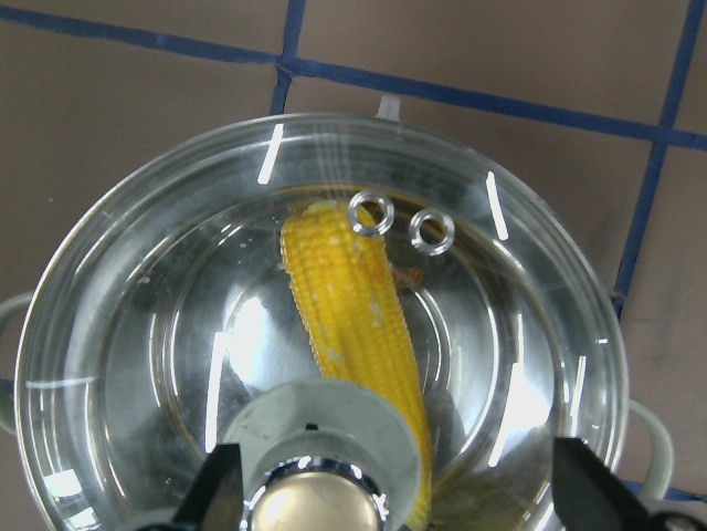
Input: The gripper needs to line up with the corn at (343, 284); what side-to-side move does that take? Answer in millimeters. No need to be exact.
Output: left 19
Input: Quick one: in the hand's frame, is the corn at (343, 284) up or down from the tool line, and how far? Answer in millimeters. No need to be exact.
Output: up 42
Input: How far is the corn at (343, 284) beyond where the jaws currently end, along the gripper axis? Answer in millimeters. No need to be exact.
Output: 85
